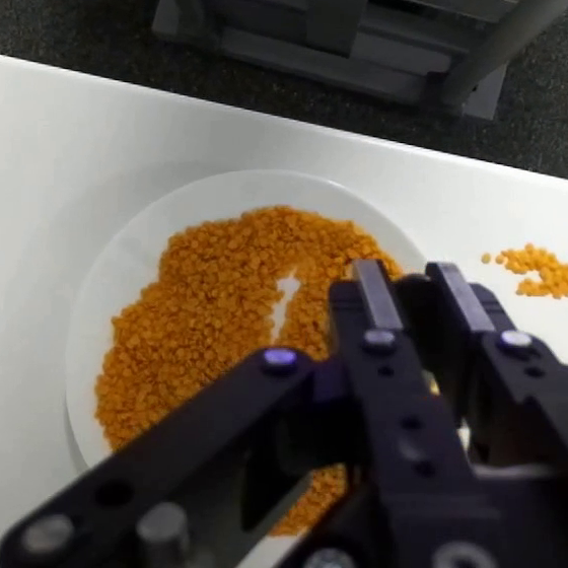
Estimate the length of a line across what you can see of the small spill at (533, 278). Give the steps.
True size ~ 2.4 cm
Edge pixels: (526, 294), (548, 251)
Size in the image = sqrt((548 - 526)**2 + (294 - 251)**2) = 48 px
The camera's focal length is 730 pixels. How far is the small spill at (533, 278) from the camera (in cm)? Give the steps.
Depth = focal length * true size / size in the image = 730 * 2.4 / 48 = 36.5 cm
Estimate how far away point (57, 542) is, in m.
0.081
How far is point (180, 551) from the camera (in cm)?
8.3
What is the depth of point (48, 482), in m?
0.357
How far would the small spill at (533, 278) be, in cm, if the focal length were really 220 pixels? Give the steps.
Depth = focal length * true size / size in the image = 220 * 2.4 / 48 = 11.0 cm
